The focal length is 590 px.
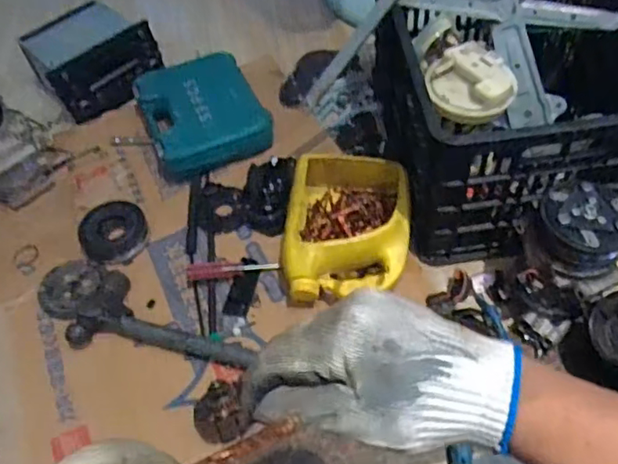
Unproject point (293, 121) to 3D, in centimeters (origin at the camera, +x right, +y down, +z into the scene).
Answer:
(-2.8, -20.5, 108.7)

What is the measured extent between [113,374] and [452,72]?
0.632 m

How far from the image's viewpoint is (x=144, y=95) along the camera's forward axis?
3.639 ft

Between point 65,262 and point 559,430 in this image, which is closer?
point 559,430

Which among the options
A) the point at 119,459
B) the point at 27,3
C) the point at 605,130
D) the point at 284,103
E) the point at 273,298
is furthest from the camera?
the point at 27,3

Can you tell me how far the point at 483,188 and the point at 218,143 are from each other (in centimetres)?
48.5

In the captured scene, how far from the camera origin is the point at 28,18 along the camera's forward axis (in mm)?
1561

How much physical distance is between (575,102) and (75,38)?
0.927m

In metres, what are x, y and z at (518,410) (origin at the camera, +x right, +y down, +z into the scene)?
(0.103, 0.087, 0.281)

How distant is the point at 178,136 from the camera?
1.043 m

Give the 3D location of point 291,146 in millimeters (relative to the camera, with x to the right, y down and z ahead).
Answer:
(-30, -150, 1040)

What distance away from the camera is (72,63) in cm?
113.1

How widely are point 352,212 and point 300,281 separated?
0.170m

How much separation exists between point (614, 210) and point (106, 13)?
0.982 m

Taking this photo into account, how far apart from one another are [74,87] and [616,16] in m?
0.940

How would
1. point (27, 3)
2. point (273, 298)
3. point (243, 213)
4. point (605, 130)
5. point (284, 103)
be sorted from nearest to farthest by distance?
point (605, 130)
point (273, 298)
point (243, 213)
point (284, 103)
point (27, 3)

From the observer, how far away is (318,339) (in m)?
0.293

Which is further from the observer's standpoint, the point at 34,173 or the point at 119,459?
the point at 34,173

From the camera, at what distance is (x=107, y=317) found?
86.4 cm

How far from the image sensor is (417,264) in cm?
89.3

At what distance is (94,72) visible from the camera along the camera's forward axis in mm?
1155

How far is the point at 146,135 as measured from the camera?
1135 millimetres

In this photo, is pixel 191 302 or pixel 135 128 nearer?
pixel 191 302
